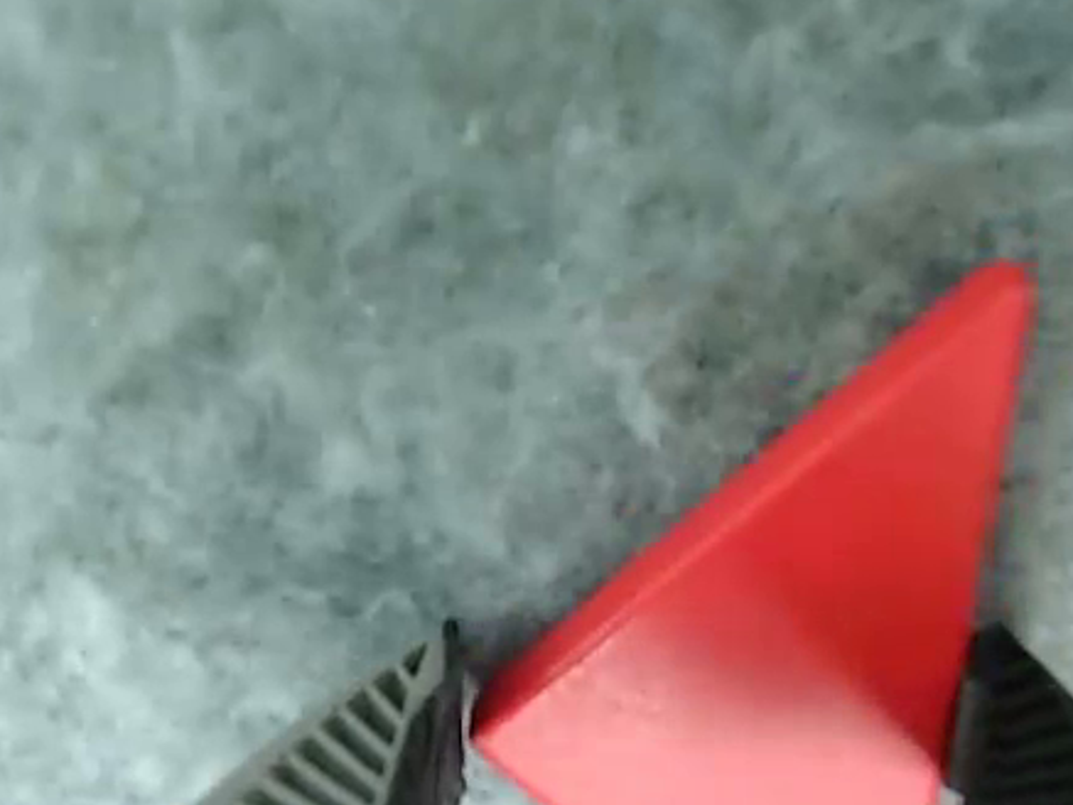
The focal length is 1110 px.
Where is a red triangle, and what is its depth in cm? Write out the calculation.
Pixel: (735, 717)
Edge pixels: (587, 603), (959, 672)
Span in the image = sqrt((959 - 587)^2 + (672 - 603)^2) = 378 px
Physical span ≈ 3.5 cm
Depth = focal length * physical span / span in the image = 1110 * 3.5 / 378 = 10.3 cm
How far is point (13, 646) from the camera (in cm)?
11.0
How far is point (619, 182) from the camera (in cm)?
9.1
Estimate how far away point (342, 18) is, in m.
0.086
